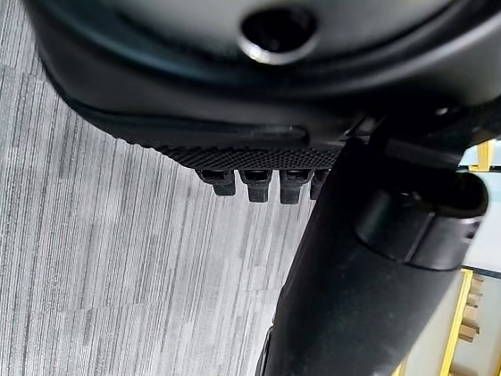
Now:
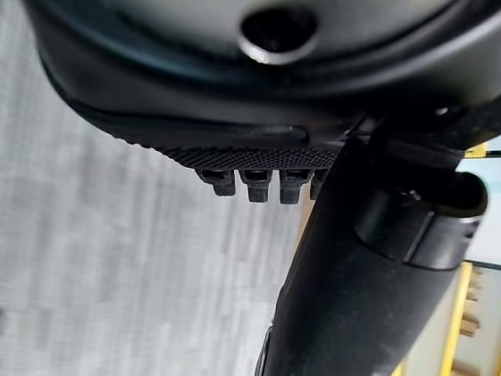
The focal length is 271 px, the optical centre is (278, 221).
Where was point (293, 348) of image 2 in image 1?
on the gripper
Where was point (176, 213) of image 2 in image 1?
[200, 223]
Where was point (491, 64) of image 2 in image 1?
on the gripper
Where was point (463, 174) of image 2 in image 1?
on the gripper
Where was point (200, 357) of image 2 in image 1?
[215, 354]
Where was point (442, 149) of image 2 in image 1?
on the gripper
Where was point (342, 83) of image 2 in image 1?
on the gripper
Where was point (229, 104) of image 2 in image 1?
on the gripper
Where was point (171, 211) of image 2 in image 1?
[196, 220]
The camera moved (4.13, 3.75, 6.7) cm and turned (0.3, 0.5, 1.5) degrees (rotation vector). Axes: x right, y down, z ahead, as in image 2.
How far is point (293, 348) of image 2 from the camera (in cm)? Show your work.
Same point in image 1: it moves with the camera, so can't triangulate
Depth by eye ≈ 8.5 cm
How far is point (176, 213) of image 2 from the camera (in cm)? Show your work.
Same point in image 1: (200, 223)
Lens distortion: small
Without the rotation = (200, 223) rotated by (-0.3, -0.5, -1.5) degrees = (198, 227)
Shift in x = 198 - 176 = 22 px
Pixels from centre = 198 - 278 = -80 px
Depth = (focal length × move right - pixels from centre × move ahead) / shift = (271 × 4.13 - (-80) × 6.7) / 22 = (1119.23 - (-536)) / 22 = 1655.23 / 22 = 75.2 cm
